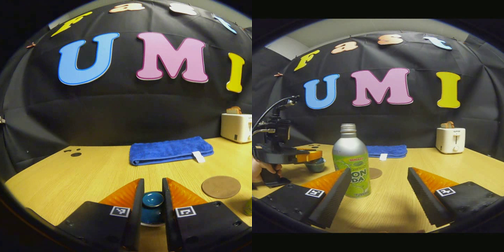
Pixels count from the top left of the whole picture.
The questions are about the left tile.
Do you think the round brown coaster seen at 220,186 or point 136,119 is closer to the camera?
round brown coaster seen at 220,186
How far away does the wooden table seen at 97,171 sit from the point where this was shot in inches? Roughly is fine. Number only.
13
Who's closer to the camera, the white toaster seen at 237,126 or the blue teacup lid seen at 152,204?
blue teacup lid
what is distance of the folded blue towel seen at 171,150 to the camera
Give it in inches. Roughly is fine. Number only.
15
